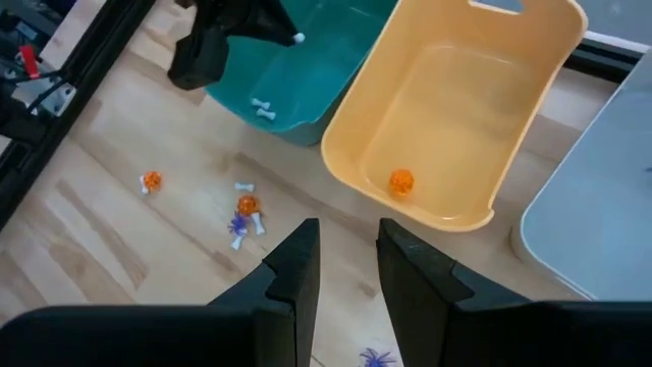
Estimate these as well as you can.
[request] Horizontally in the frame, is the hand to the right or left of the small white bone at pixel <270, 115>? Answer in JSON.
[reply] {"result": "right"}
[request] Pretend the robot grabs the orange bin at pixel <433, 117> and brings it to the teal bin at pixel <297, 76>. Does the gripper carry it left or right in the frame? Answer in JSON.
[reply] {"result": "left"}
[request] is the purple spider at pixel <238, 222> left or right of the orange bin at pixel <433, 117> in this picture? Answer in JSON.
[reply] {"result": "left"}
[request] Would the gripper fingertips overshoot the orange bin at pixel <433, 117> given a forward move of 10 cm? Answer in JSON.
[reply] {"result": false}
